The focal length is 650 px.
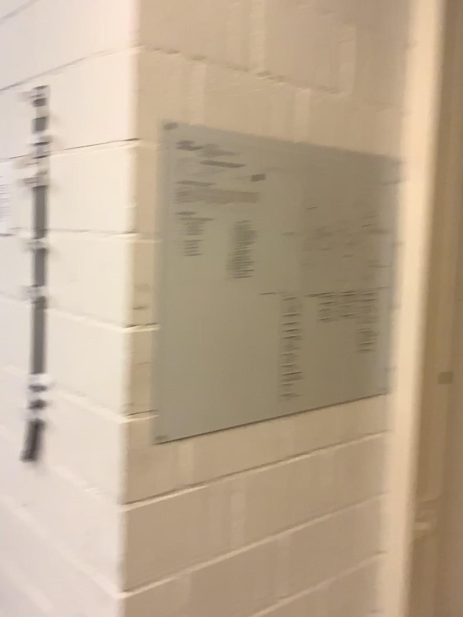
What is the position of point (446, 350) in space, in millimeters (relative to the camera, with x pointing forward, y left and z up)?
(1510, -489, -94)

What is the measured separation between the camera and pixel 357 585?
148 cm

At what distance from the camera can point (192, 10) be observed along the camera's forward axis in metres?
1.01

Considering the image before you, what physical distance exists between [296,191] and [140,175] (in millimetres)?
298

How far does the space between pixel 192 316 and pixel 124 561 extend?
424mm

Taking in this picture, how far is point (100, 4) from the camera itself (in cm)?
113

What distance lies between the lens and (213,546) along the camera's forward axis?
3.90 feet

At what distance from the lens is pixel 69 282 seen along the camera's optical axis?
1207 millimetres

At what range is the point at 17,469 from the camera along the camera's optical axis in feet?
5.13

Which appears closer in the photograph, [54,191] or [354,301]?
[54,191]

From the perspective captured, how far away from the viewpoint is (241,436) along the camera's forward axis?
3.92 ft

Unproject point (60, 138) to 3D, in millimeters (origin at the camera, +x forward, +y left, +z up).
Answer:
(1165, 312, 309)

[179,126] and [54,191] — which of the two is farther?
[54,191]

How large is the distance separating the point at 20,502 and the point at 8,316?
17.3 inches

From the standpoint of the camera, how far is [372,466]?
1.47 m

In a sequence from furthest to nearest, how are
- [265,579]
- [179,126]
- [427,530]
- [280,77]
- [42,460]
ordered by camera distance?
[427,530] > [42,460] > [265,579] > [280,77] > [179,126]

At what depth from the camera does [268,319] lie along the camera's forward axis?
1.19 m

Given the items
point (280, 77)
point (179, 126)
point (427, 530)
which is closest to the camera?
point (179, 126)

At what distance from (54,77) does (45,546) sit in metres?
0.98

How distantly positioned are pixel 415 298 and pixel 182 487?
0.70 meters

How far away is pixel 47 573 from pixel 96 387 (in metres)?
0.51

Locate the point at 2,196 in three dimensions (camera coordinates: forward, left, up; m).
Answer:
(1.54, 0.55, 0.27)

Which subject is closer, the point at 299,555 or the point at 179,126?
the point at 179,126
